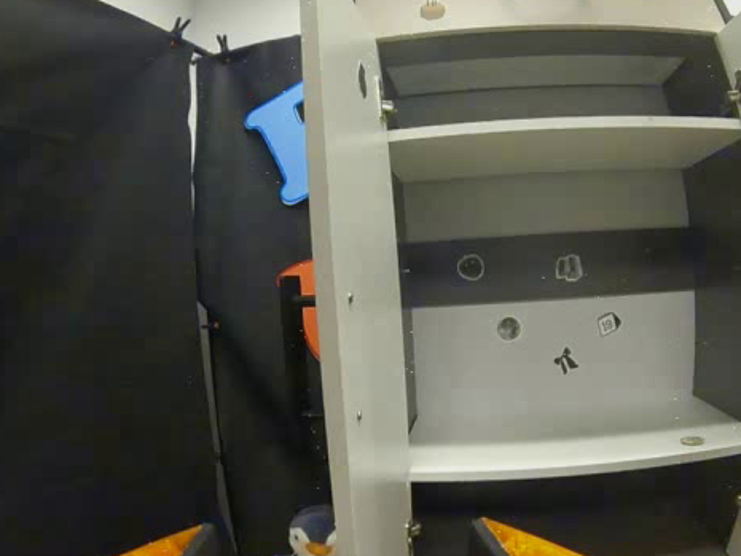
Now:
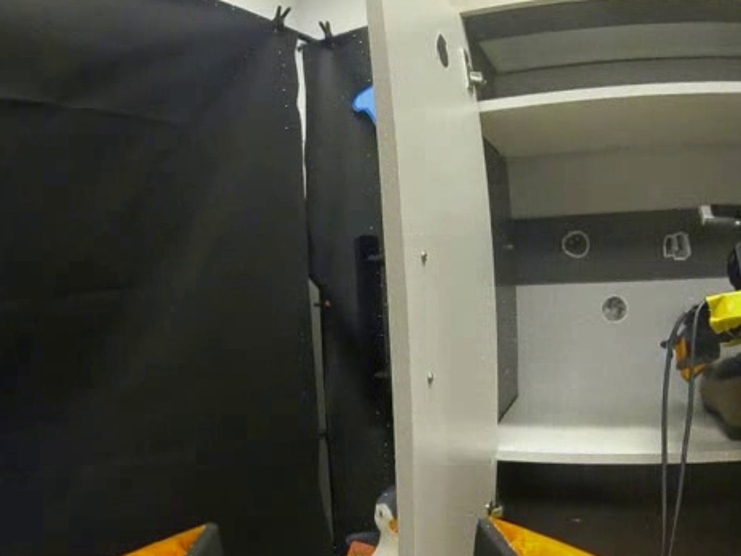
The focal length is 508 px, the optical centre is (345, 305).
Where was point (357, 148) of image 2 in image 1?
[247, 169]
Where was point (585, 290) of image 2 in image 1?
[480, 311]
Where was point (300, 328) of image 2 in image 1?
[188, 351]
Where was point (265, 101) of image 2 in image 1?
[156, 117]
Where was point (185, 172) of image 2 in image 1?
[75, 191]
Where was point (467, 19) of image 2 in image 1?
[382, 46]
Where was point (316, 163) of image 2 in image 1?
[204, 182]
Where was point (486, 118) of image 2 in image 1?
[397, 146]
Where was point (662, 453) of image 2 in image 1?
[565, 465]
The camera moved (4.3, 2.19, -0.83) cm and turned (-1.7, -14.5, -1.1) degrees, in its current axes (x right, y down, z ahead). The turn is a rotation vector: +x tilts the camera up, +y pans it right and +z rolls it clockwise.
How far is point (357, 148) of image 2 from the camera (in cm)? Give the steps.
Same point in image 1: (247, 169)
Lens distortion: too large to triangulate
Depth: about 133.5 cm
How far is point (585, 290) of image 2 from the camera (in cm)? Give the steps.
Same point in image 1: (480, 311)
Lens distortion: too large to triangulate
Depth: about 79.6 cm
